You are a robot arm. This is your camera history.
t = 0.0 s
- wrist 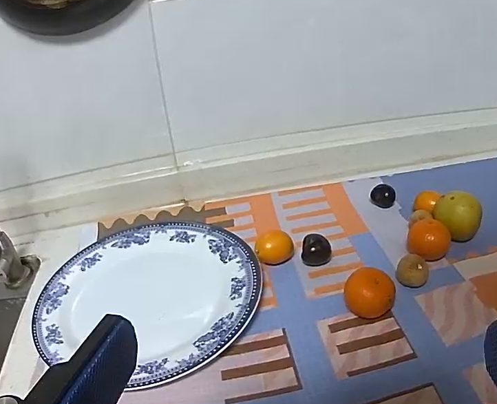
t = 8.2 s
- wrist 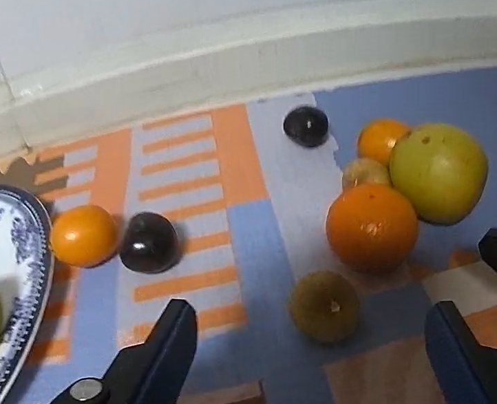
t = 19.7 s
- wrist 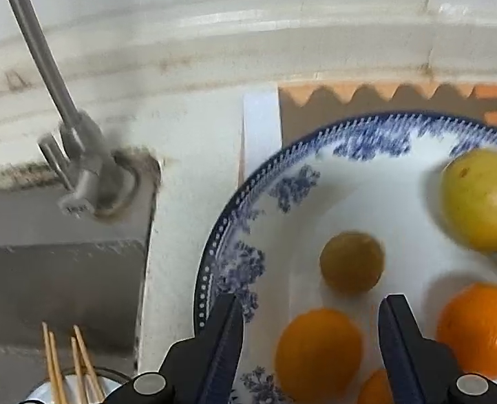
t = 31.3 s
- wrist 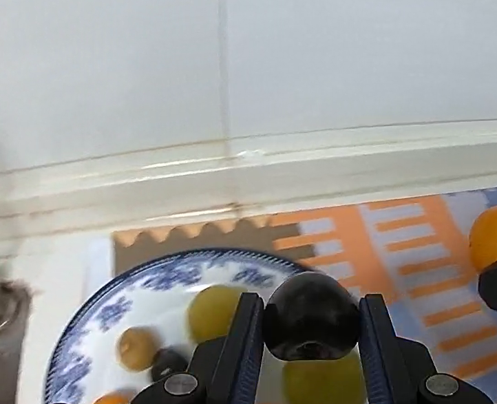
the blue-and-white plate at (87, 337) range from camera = 10.4 inches
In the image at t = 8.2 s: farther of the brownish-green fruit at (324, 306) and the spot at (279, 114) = the spot at (279, 114)
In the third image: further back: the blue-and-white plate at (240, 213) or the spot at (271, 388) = the blue-and-white plate at (240, 213)
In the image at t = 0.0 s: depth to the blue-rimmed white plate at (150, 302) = 14.5 inches
